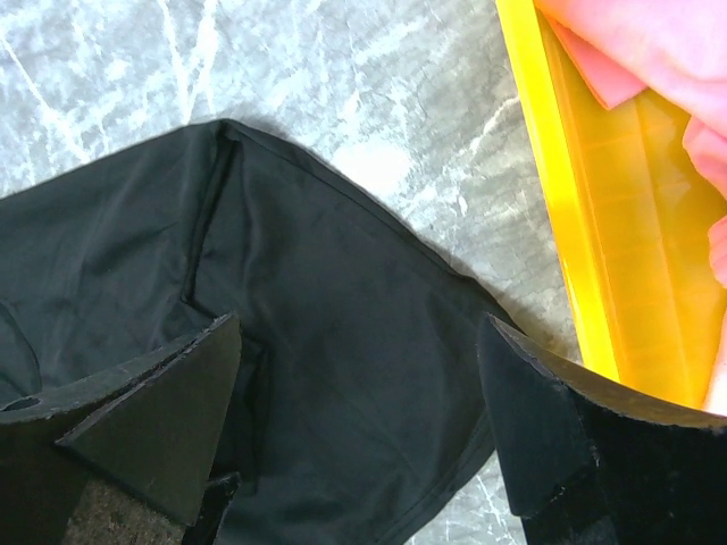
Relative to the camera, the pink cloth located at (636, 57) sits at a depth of 18.1 centimetres.
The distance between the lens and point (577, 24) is 18.2 centimetres.
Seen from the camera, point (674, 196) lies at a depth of 20.7 centimetres.
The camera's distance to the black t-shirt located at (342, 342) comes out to 29.0 centimetres.
